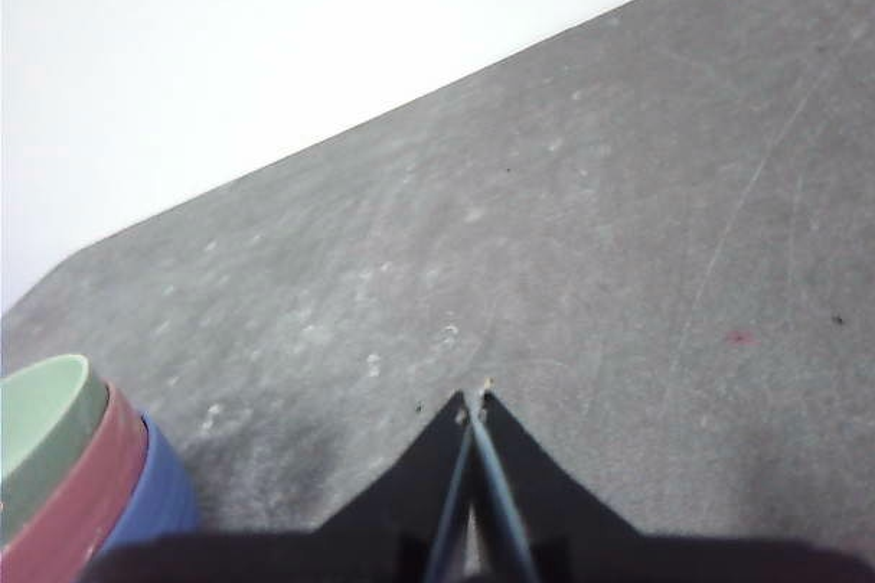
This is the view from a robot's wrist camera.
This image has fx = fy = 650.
1. Robot, how far forward along the tool axis is the red bowl at (46,554) from your fingertips? Give it in cm. Number only.
7.0
2. If we only count the gripper's forward direction, how far is the green bowl at (49,439) from the fingertips? Give it in cm. Number only.
10.1
3. Please give the horizontal and the vertical move that line up the jaws with the red bowl at (46,554). Give it in cm.
left by 14.7 and down by 9.6
4. Relative to the hand, does the green bowl at (49,439) fall on the left or right?
left
